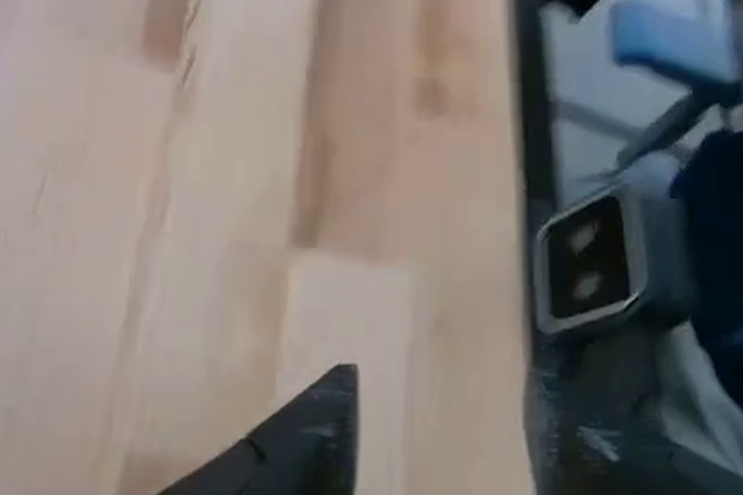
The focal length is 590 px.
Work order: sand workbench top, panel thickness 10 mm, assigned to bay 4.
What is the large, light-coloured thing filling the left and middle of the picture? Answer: A wooden surface
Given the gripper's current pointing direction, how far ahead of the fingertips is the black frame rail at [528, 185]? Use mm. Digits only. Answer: 180
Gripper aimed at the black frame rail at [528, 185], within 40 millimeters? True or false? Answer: false
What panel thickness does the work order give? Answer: 10 mm
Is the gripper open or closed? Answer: Open
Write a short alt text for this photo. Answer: A blurry view past dark gripper fingers of a pale wooden surface, with a silver square-faced device off to the right.
